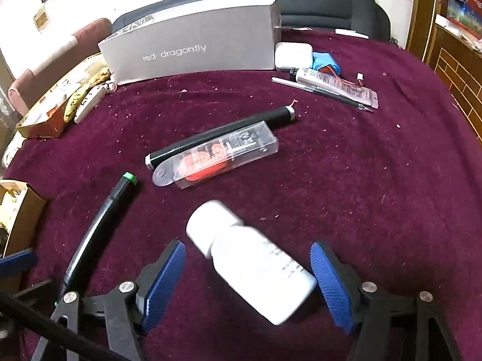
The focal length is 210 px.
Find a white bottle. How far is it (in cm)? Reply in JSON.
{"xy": [261, 273], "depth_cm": 9.6}
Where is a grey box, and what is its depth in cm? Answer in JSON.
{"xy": [225, 33], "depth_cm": 21.5}
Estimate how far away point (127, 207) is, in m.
0.167
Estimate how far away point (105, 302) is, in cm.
6.0
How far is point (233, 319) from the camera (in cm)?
11.5
